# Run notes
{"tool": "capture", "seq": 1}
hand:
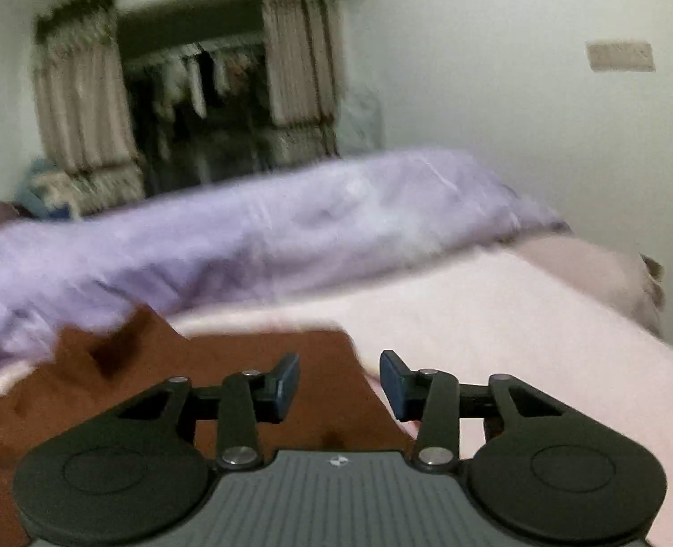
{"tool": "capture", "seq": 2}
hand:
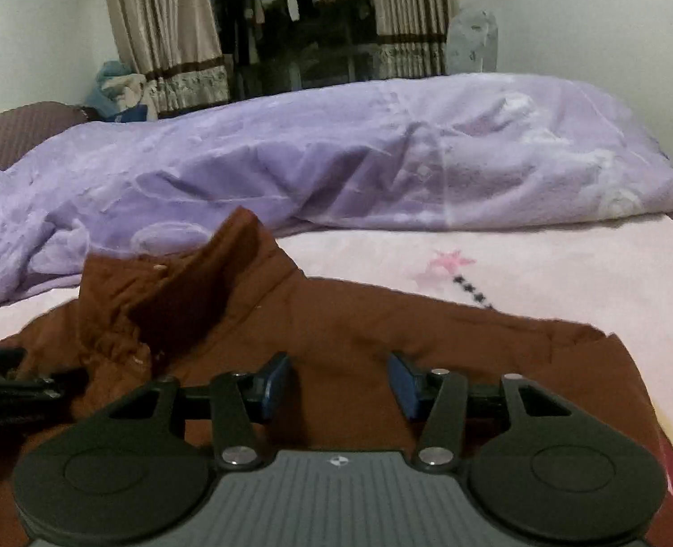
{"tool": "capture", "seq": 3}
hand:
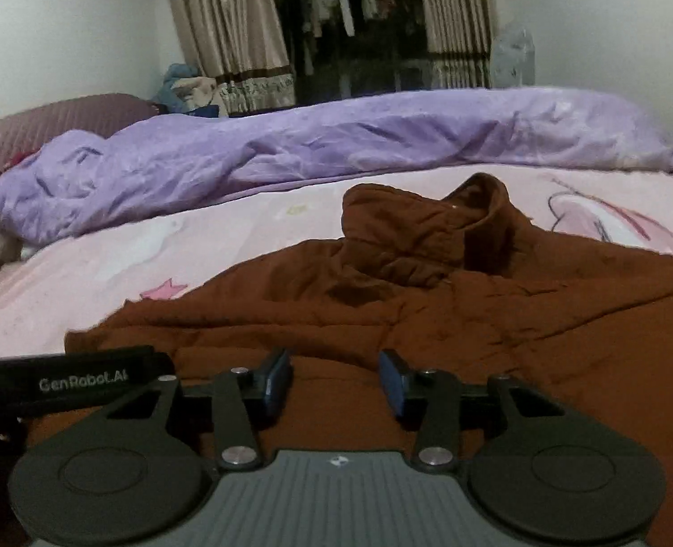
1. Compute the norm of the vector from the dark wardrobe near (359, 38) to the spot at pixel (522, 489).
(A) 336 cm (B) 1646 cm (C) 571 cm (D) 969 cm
A
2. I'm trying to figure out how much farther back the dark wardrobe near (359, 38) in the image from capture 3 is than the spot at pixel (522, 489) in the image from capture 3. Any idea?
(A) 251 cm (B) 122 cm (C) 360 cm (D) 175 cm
A
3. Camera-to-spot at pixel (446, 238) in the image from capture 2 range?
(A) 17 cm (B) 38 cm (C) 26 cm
C
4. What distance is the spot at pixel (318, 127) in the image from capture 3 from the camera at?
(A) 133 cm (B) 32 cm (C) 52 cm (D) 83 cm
C
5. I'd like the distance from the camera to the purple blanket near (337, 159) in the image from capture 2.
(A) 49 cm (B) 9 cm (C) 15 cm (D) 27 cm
D
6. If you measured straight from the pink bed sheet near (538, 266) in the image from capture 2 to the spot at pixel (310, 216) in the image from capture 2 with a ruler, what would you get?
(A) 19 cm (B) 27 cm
A
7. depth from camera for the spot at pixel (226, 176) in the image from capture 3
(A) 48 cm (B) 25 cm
A
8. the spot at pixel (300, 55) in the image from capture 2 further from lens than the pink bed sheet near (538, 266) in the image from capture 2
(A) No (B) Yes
B
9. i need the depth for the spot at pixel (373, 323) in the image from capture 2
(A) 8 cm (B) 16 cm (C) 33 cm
B
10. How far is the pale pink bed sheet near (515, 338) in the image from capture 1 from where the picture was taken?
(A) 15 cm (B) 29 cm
B
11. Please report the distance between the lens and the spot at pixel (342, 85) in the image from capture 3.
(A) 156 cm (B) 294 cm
B
